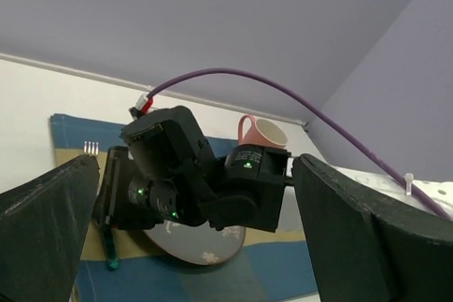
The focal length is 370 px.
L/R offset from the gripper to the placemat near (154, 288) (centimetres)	left by 7
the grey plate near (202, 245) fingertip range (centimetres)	44
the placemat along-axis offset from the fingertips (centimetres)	5
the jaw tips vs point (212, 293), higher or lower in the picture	higher
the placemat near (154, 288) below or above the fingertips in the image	below
